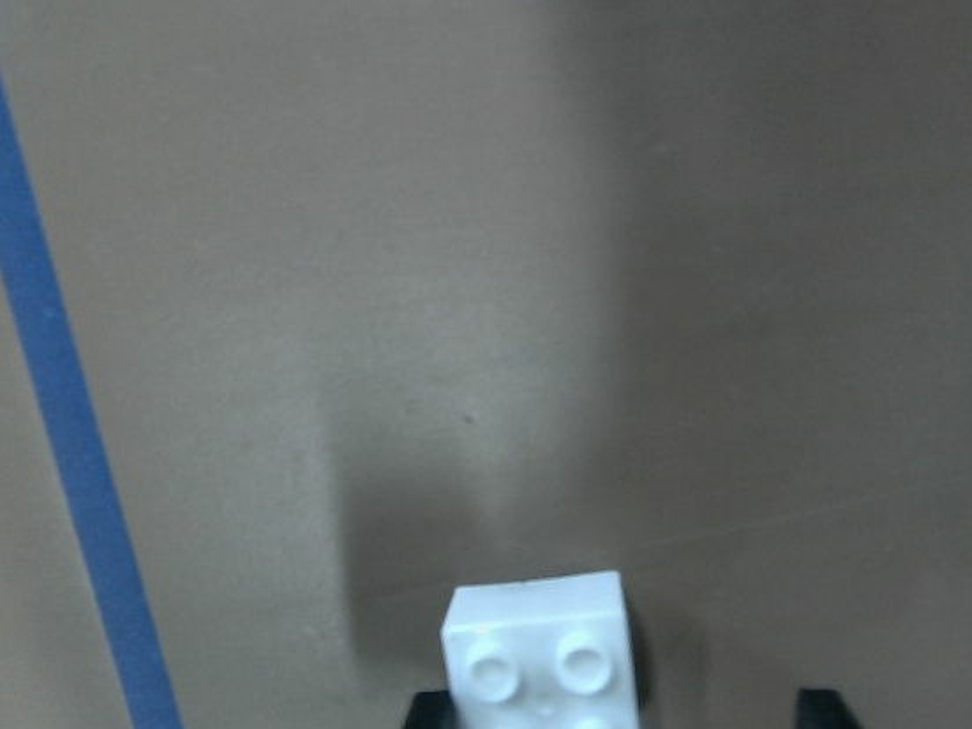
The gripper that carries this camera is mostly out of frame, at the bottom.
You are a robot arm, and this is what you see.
Could you estimate how far the block is from the fingertips of the gripper? 0.030 m
